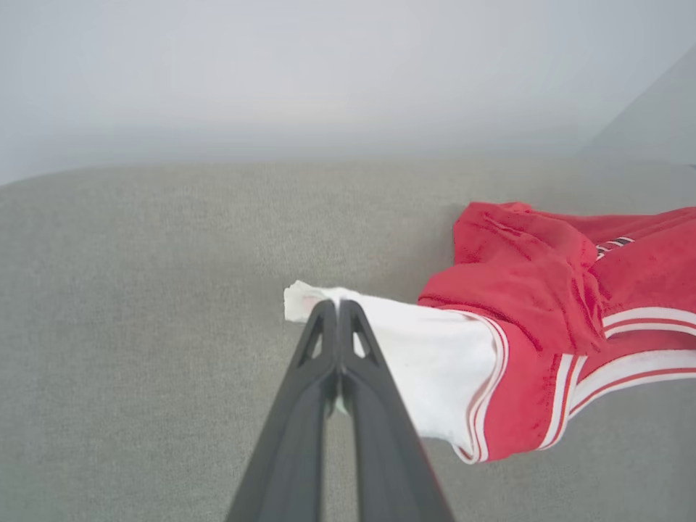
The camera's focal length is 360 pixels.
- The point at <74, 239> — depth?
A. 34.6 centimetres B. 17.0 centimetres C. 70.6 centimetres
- A. 34.6 centimetres
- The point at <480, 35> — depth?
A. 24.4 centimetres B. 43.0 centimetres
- B. 43.0 centimetres
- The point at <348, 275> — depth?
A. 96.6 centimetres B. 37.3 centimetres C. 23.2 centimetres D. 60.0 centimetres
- B. 37.3 centimetres
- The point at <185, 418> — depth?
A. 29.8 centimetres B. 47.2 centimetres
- A. 29.8 centimetres
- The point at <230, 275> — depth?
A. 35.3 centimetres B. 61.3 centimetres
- A. 35.3 centimetres
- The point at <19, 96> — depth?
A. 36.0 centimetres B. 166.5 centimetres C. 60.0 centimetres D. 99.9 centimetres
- A. 36.0 centimetres
